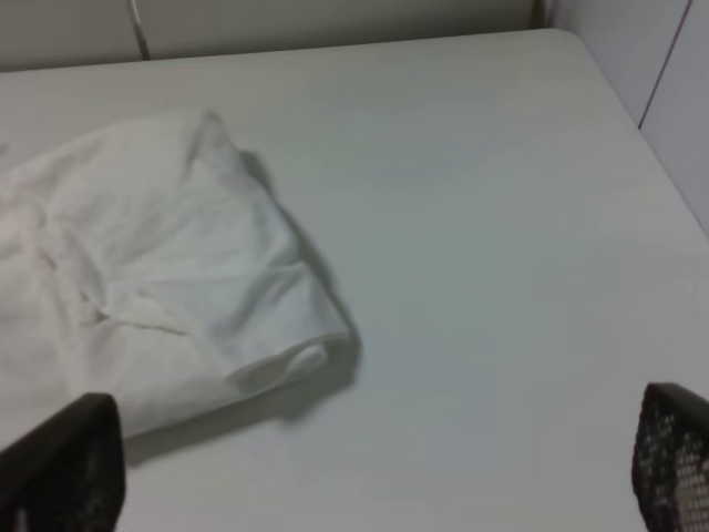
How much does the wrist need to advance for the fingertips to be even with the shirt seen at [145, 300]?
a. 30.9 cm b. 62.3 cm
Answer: a. 30.9 cm
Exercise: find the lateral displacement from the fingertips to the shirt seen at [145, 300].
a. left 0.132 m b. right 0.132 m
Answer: a. left 0.132 m
